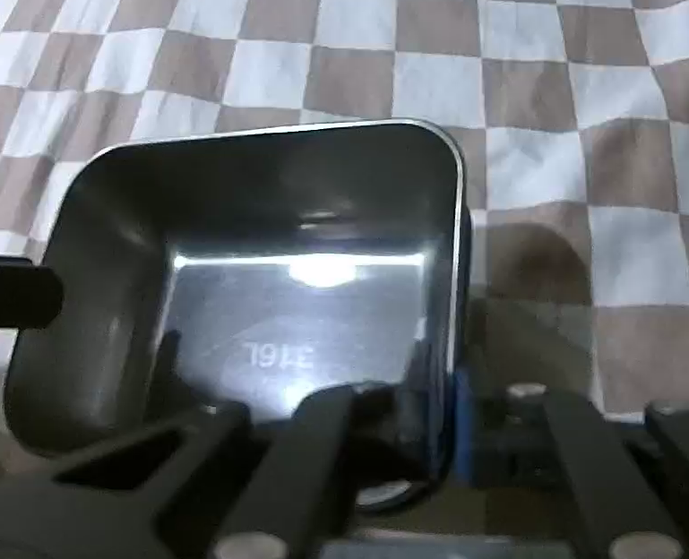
Figure out whether the surface at (x=396, y=156) or the surface at (x=583, y=53) is nearer the camera. Format: JSON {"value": "surface at (x=396, y=156)"}
Is the surface at (x=517, y=349) nearer to the camera than the surface at (x=680, y=425), or the other way round? Format: JSON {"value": "surface at (x=680, y=425)"}
Which is the closer of the two, the surface at (x=418, y=91) or the surface at (x=1, y=23)? Format: JSON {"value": "surface at (x=418, y=91)"}
How much is the distance from the surface at (x=583, y=53) to the surface at (x=396, y=156) (centimeters)? Round it. Format: JSON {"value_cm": 15}
In the actual world, the surface at (x=1, y=23) is how far from the surface at (x=418, y=91) (centimeters)? Round it. Format: JSON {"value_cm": 25}
Would you say the surface at (x=16, y=154) lies more than 50cm from where the camera is? Format: JSON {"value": false}
